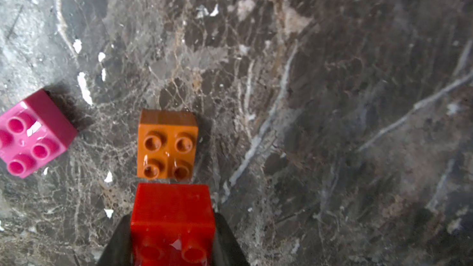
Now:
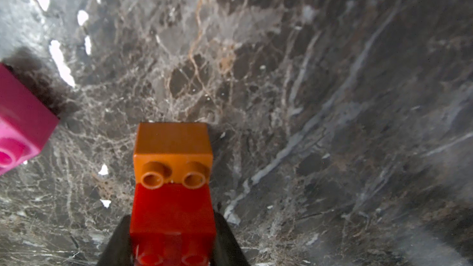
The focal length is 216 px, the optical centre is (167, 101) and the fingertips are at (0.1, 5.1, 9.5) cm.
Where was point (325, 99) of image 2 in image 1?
[269, 107]
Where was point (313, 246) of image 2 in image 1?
[298, 255]
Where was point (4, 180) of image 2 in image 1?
[24, 192]
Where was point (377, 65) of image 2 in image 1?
[297, 81]
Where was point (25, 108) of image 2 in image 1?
[57, 119]
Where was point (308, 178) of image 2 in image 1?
[274, 177]
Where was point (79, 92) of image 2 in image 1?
[94, 109]
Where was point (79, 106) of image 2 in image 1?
[94, 120]
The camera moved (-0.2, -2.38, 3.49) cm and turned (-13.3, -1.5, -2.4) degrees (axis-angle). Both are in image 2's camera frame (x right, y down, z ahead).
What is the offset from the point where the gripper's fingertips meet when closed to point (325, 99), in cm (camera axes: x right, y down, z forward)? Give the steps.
Match in image 1: (269, 107)
Lens distortion: small
With the camera's turn undone = (269, 107) rotated by (13.3, 1.5, 2.4) degrees = (279, 61)
Parallax in x = 279 - 325 = -46 px
Pixels from centre = 279 - 167 = 112 px
Depth = (focal length · move right - pixels from centre · move ahead) / parallax = (216 · (-0.2) - 112 · 3.49) / (-46) = (-43.2 - 390.88) / (-46) = -434.08 / (-46) = 9.4 cm
Right of the camera = (x - centre x) · depth / focal length = (325 - 167) · 9.4 / 216 = 6.9 cm
Down from the camera = (y - centre y) · depth / focal length = (99 - 101) · 9.4 / 216 = -0.1 cm
Offset = (right, down, depth) - fingertips = (6.9, -0.1, 9.4) - (0.1, 5.1, 9.5) = (6.8, -5.2, -0.1) cm
If I closed now, would that point be between the fingertips? no
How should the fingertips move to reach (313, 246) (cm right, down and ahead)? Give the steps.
Match in image 1: (298, 255)
Lens distortion: small
With the camera's turn undone = (298, 255) rotated by (13.3, 1.5, 2.4) degrees = (284, 195)
Parallax in y = 195 - 246 = -51 px
Pixels from centre = 195 - 101 = 94 px
Depth = (focal length · move down - pixels from centre · move ahead) / parallax = (216 · (-2.38) - 94 · 3.49) / (-51) = (-514.08 - 328.06) / (-51) = -842.14 / (-51) = 16.5 cm
Right of the camera ≈ 11.2 cm
Down from the camera ≈ 10.3 cm
Offset = (right, down, depth) - fingertips = (11.2, 10.3, 16.5) - (0.1, 5.1, 9.5) = (11.1, 5.2, 7.0) cm
If I closed now, would that point be between the fingertips? no
